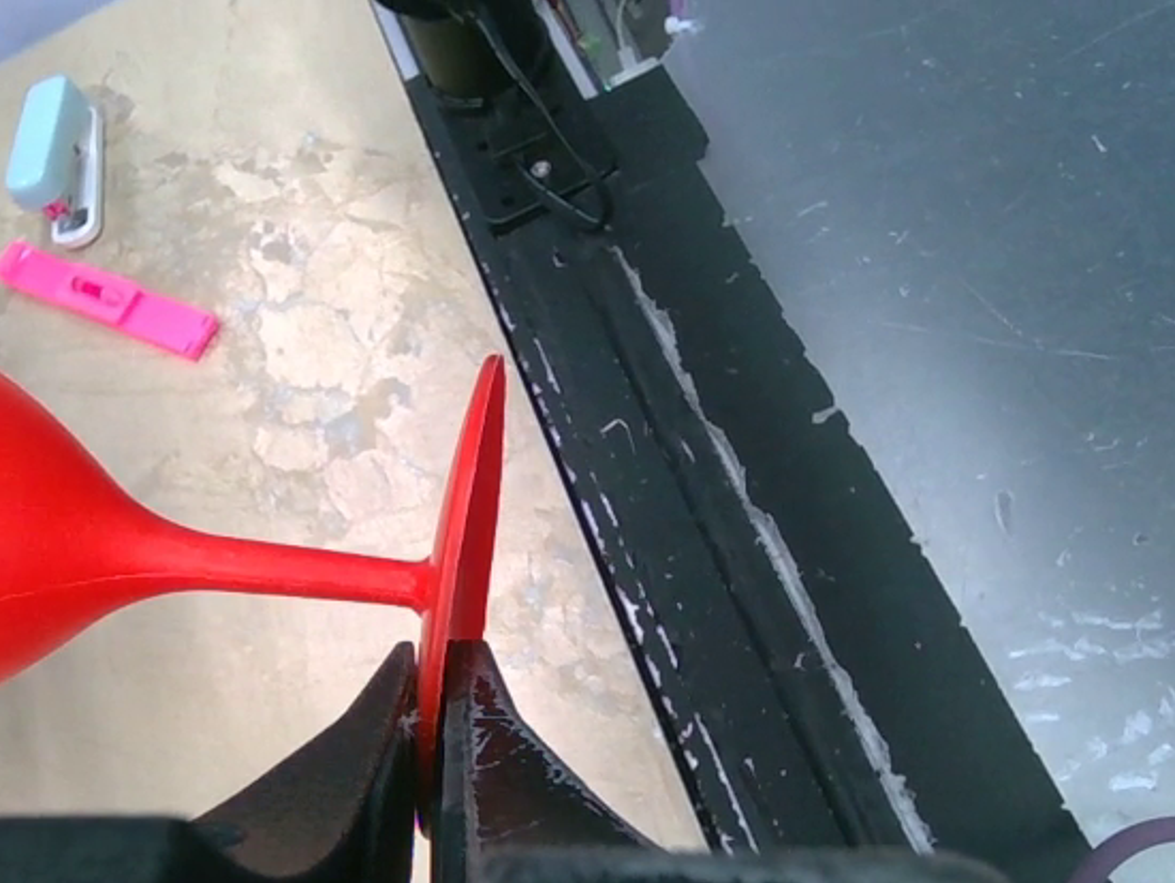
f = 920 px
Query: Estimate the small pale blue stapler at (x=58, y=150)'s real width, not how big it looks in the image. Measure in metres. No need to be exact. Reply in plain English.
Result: In reality, the small pale blue stapler at (x=58, y=150) is 0.05 m wide.
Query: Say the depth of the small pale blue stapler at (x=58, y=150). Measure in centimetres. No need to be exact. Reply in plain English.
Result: From the lens, the small pale blue stapler at (x=58, y=150) is about 51 cm away.
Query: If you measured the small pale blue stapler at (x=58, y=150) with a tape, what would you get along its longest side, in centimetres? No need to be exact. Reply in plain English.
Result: The longest measurement of the small pale blue stapler at (x=58, y=150) is around 10 cm.
